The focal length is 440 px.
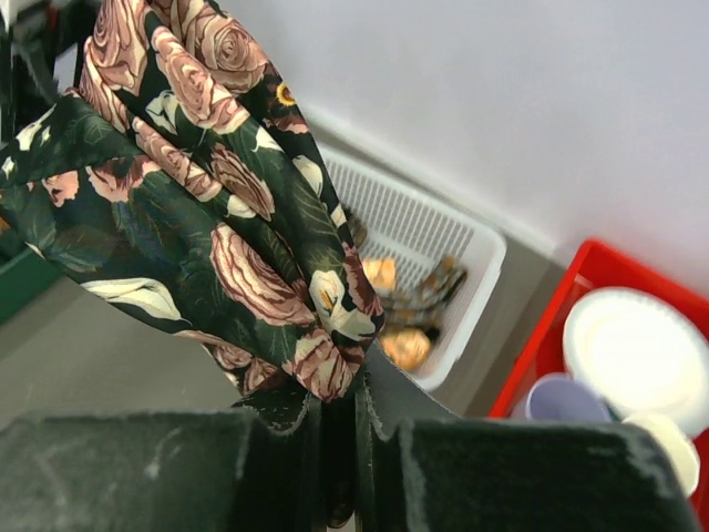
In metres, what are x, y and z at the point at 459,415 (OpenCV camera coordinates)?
(0.138, 0.192, 0.571)

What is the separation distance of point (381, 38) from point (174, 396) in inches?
23.94

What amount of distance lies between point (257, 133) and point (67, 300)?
661 mm

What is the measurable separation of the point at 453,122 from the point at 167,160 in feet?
2.237

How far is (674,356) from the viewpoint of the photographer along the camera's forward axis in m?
0.606

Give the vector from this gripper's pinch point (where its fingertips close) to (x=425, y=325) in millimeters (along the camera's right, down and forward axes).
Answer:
(98, 53, 424)

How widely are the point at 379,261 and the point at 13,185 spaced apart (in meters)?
0.570

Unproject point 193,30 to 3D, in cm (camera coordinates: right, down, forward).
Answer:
(-3.6, -5.3, 9.6)

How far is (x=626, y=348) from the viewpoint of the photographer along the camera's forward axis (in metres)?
0.615

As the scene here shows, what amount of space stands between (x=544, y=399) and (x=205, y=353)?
432mm

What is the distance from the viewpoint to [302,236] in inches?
3.55

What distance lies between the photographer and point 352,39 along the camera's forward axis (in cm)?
71.5

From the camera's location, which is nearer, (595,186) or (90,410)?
(90,410)

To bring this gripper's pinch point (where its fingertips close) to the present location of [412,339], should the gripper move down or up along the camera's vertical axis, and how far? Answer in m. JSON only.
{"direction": "down", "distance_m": 0.070}

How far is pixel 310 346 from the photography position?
86mm

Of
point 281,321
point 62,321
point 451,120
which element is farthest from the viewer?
point 451,120

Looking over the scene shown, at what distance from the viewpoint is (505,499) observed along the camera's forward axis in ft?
0.101

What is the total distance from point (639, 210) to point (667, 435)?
306 millimetres

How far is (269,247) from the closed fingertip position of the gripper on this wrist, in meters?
0.064

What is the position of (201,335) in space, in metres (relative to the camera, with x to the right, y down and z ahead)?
(-0.033, 0.014, 0.093)

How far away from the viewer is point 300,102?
0.892 metres

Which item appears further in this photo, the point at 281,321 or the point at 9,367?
the point at 9,367

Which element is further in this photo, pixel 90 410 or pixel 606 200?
pixel 606 200

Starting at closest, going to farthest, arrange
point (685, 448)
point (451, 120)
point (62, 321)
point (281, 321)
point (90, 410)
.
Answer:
point (281, 321)
point (685, 448)
point (90, 410)
point (62, 321)
point (451, 120)

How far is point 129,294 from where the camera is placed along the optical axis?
9.1 cm

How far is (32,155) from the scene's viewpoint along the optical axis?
93mm

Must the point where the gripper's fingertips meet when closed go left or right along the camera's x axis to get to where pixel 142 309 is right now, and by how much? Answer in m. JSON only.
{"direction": "left", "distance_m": 0.041}
